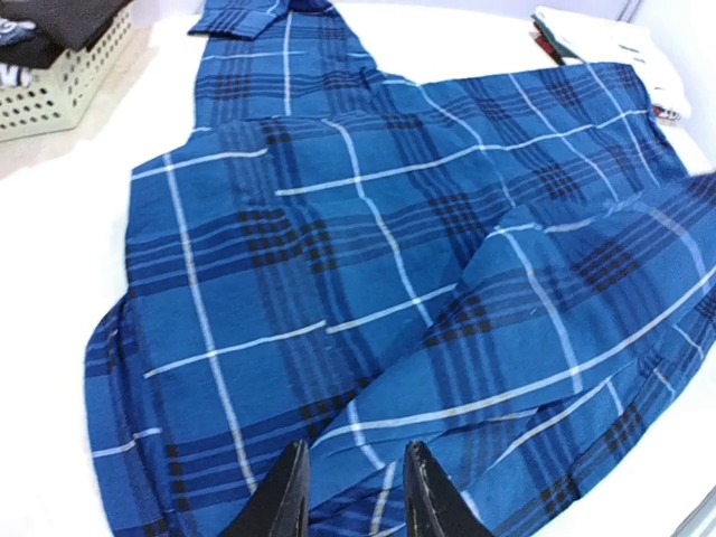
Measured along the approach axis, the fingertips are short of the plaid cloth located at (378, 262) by 16.0 centimeters.
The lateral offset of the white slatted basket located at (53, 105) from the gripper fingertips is 28.1 centimeters left.
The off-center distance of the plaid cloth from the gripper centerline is 1.4 centimeters right.
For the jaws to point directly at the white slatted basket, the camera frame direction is up.
